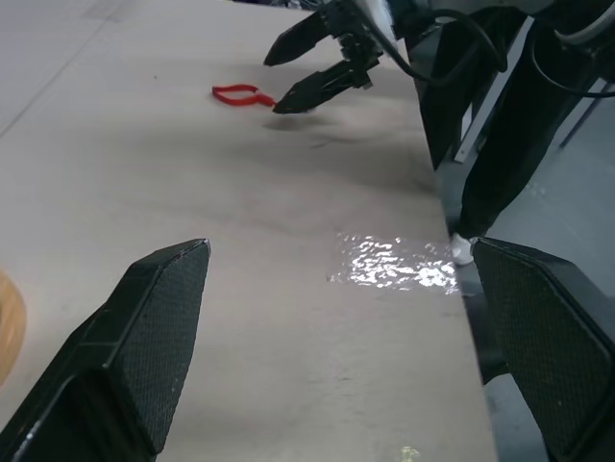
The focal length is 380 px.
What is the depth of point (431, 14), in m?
0.29
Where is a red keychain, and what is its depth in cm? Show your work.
Position in the image: (259, 98)
Edge pixels: (212, 95), (265, 95)
Size in pixels = 265 - 212 = 53 px
True size ~ 5.3 cm
Depth = focal length * true size / size in pixels = 380 * 5.3 / 53 = 38.0 cm
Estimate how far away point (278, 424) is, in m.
0.20
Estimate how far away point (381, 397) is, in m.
0.21
